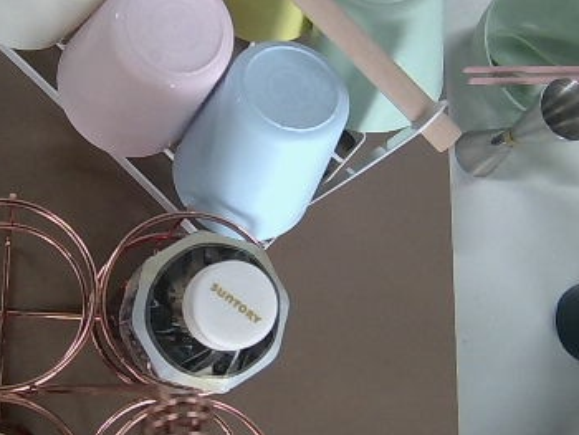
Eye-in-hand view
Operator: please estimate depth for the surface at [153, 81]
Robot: 331 mm
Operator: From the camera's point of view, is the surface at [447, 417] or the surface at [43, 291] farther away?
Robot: The surface at [447, 417]
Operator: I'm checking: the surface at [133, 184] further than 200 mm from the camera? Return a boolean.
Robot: True
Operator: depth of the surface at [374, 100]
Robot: 409 mm
